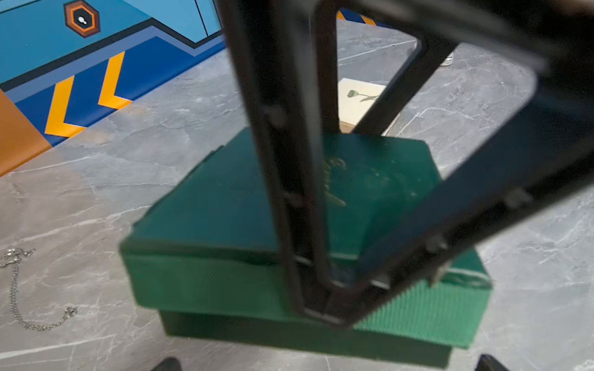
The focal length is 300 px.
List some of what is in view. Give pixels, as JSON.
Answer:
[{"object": "cream card", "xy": [363, 97]}, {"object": "silver necklace", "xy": [12, 257]}]

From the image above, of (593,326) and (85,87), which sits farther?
(85,87)

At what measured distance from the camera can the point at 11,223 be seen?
0.382m

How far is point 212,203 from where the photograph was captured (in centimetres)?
8.7

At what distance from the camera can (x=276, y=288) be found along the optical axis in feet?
0.235

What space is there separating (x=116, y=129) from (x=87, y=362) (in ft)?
1.064

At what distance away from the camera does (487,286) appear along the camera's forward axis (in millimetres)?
59

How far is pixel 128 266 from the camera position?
3.02 inches

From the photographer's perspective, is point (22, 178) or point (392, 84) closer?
point (392, 84)

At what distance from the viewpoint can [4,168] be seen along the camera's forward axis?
0.484 meters

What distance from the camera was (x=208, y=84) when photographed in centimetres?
53.9

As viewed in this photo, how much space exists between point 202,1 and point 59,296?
0.529 m

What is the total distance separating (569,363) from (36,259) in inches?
18.76

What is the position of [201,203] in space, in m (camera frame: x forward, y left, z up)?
(0.087, 0.026, -0.005)

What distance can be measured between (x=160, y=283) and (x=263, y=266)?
0.026 m

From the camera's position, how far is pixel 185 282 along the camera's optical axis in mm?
75

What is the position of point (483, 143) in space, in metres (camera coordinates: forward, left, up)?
(0.048, -0.031, 0.007)

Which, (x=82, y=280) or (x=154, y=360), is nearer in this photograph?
(x=154, y=360)
